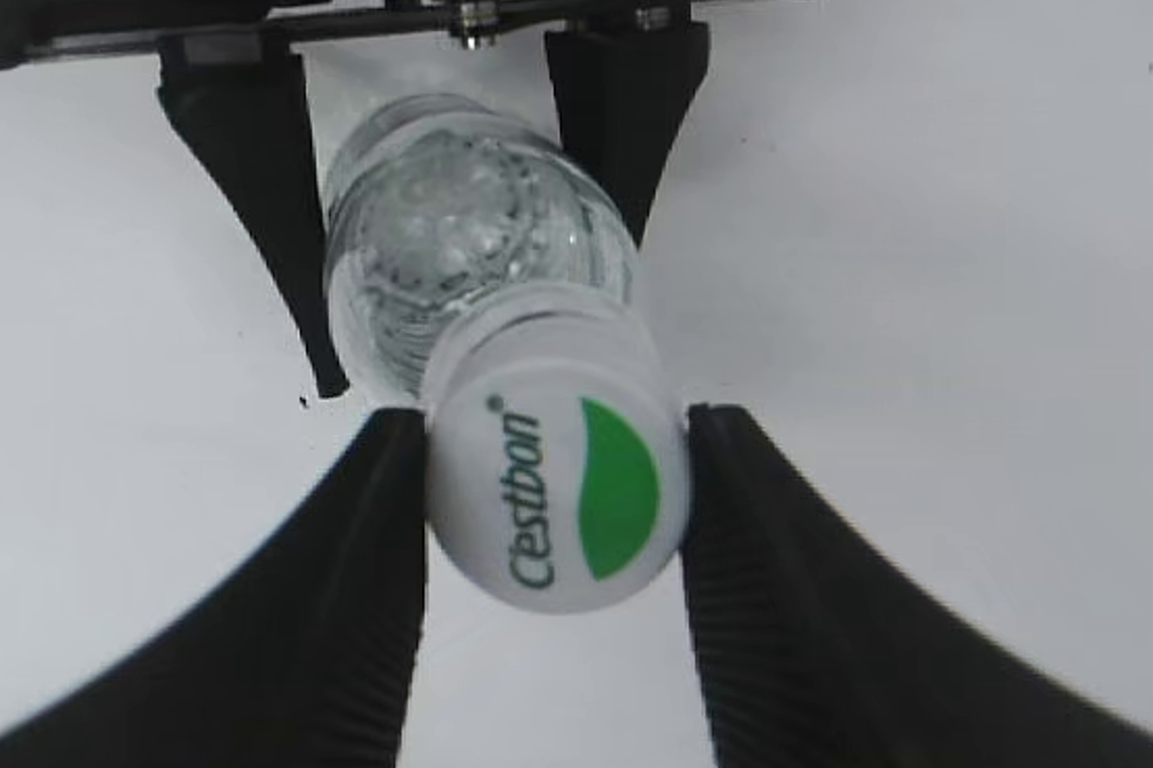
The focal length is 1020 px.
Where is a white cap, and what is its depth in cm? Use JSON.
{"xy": [558, 477], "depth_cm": 10.8}
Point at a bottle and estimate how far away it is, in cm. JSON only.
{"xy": [479, 263], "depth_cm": 17.1}
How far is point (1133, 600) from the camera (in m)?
0.33
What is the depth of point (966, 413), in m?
0.31
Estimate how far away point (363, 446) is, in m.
0.11
